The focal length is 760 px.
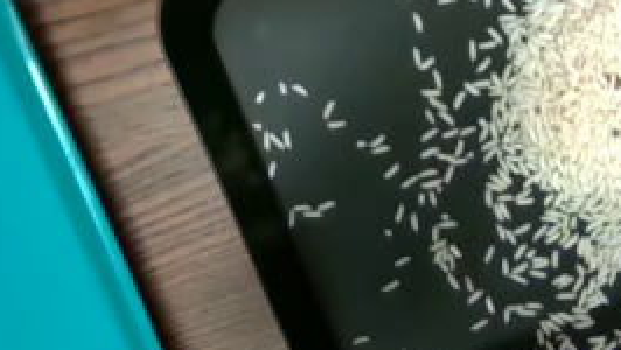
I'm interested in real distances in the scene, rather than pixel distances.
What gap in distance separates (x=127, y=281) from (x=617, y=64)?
0.18 meters

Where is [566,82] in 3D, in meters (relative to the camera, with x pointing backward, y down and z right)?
(-0.255, -0.030, 0.083)

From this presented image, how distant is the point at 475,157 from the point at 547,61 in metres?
0.04

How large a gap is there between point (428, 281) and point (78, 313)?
0.13 m

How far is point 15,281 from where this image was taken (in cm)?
26.8

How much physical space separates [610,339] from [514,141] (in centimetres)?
8.0

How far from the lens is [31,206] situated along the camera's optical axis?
264mm

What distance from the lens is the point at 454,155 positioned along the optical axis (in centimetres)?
26.0

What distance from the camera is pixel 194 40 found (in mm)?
254

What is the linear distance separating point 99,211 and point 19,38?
0.201ft

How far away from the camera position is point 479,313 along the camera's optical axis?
268 millimetres

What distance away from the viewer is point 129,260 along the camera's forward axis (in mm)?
269

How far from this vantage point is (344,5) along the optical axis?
254mm

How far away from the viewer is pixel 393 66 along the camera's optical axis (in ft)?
0.84

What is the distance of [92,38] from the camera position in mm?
260

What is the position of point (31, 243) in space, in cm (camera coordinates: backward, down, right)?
(-26.6, 2.5, -10.0)

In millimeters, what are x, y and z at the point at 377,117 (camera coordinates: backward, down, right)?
(-259, -19, 22)

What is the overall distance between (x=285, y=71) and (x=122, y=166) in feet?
0.22
